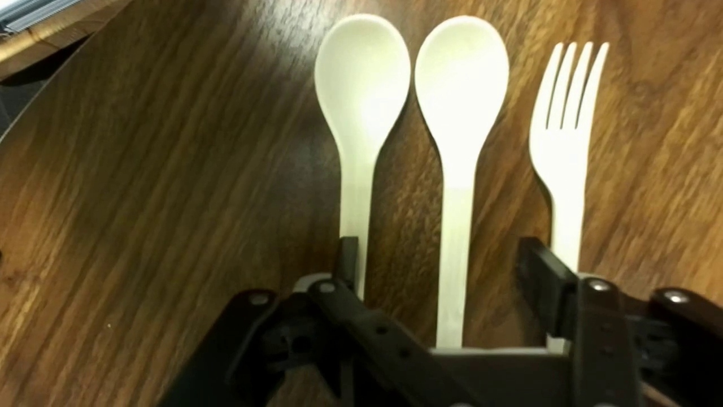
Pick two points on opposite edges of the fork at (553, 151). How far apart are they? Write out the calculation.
Actual span ≈ 2.4 cm
Endpoints: (530, 148), (587, 156)
Span in the image = √((587 - 530)² + (156 - 148)²) = 58 px
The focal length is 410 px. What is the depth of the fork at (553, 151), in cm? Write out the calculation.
Depth = focal length × actual span / span in the image = 410 × 2.4 / 58 = 17.0 cm
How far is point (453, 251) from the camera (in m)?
0.170
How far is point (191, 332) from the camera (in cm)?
17.5
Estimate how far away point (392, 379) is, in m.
0.080
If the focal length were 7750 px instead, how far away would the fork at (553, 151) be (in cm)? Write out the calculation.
Depth = focal length × actual span / span in the image = 7750 × 2.4 / 58 = 320.7 cm
